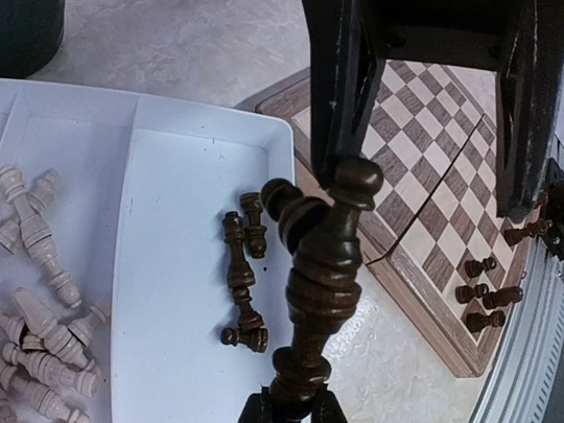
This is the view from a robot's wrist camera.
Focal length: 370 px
Guess how far the spot at column 25, row 123 is from the lens.
Answer:
Roughly 20.3 centimetres.
Let me check the distance from the spot at column 182, row 368 to the spot at column 102, row 307.
Answer:
It's about 5.8 centimetres.
How distant is the spot at column 25, row 421 from the spot at column 347, row 178?
Answer:
Close to 21.2 centimetres.
Straight-line distance, the spot at column 222, row 396 to the spot at column 25, row 123?
Answer:
About 21.9 centimetres, straight-line.
